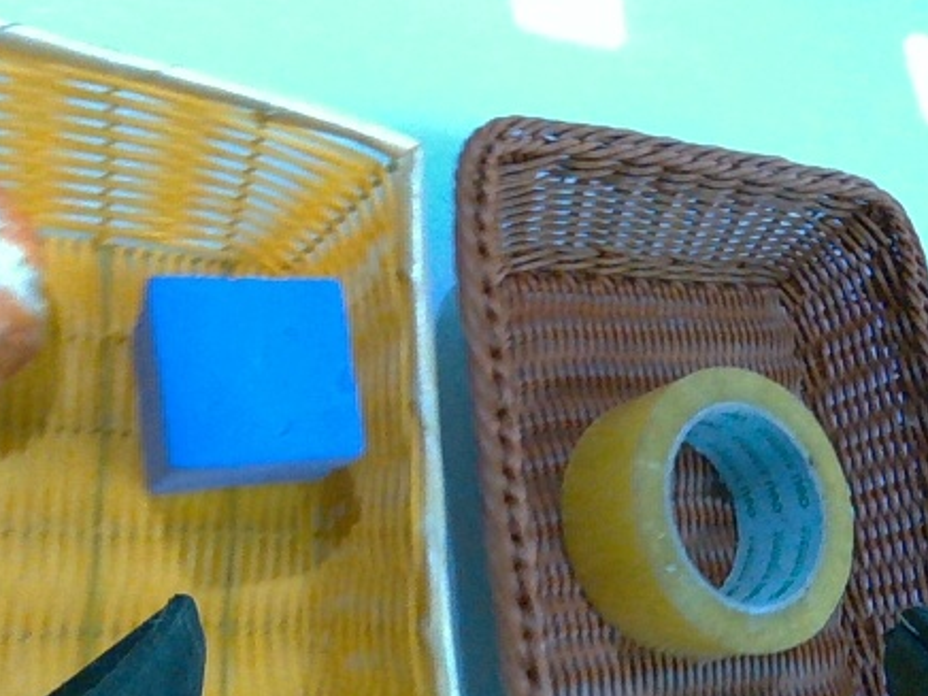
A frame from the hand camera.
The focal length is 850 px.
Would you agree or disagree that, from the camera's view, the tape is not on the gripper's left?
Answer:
agree
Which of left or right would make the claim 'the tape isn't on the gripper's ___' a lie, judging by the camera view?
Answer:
right
